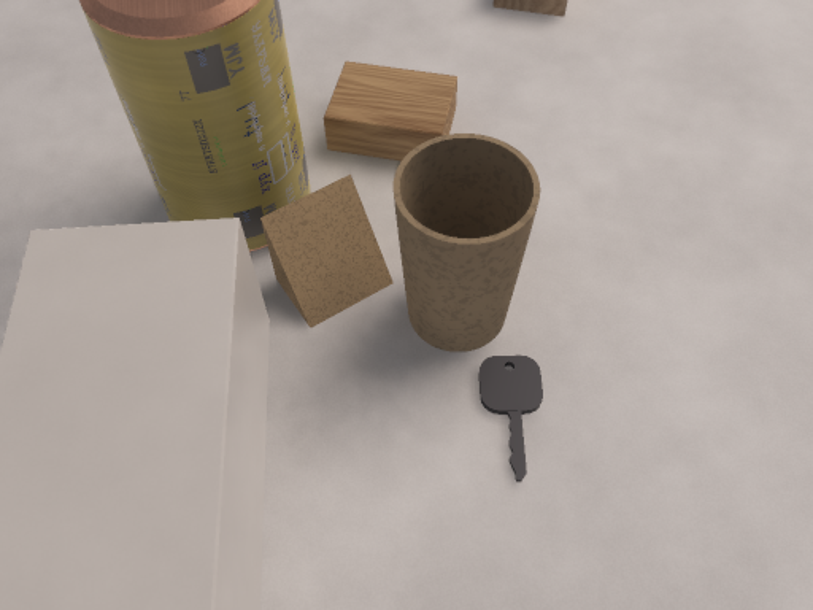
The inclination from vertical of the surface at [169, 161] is 0 degrees.
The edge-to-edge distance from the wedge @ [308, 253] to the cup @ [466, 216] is 1.0 cm.
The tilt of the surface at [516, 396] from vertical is 90 degrees.
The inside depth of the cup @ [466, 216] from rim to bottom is 7.4 cm.
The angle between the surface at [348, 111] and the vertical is 89 degrees.
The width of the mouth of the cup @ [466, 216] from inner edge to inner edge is 4.6 cm.
